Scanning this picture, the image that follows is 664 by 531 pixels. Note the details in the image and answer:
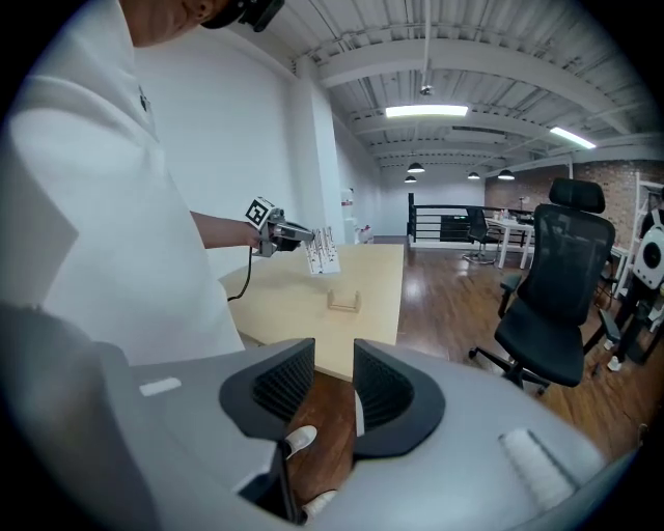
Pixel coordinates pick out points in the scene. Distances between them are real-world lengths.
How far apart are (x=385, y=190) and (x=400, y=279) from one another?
16.674 feet

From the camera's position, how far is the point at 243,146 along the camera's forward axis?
87.2cm

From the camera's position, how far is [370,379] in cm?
8.3

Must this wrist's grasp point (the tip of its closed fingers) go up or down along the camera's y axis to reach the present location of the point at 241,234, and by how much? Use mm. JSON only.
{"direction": "up", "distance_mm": 136}

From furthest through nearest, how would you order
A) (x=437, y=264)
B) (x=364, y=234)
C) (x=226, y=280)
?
(x=364, y=234) > (x=437, y=264) > (x=226, y=280)

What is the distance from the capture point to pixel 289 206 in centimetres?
139.2

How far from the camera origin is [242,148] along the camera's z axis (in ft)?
2.854

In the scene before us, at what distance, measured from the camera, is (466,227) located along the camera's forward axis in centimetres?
314.3

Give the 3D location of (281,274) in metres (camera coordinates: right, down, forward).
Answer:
(-0.298, 0.054, 0.853)

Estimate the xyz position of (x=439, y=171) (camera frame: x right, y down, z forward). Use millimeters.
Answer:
(3270, -2921, 3966)

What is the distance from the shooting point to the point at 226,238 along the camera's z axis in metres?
0.369

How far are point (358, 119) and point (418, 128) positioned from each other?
1.359 meters

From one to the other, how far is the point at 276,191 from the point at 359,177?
8.602ft

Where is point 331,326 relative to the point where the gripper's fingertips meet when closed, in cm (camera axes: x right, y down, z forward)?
(-0.3, 12.1, 32.1)

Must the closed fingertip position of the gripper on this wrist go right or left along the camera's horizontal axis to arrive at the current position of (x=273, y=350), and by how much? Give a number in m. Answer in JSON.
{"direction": "left", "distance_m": 0.030}

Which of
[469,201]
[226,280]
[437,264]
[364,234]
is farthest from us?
[469,201]

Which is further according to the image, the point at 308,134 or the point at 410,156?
the point at 410,156

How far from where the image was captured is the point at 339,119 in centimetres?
219.2

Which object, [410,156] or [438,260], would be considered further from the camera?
[410,156]

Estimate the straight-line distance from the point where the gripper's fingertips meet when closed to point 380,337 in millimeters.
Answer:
308

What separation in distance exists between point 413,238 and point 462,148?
9.811 ft

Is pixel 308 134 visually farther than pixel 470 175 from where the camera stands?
No

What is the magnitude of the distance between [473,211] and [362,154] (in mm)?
2840

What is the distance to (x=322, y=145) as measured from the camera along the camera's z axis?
1.369m

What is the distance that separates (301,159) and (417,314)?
192.0cm

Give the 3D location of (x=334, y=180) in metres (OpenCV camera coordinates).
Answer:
(-0.004, -0.960, 1.673)

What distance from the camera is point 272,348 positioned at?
0.281 feet
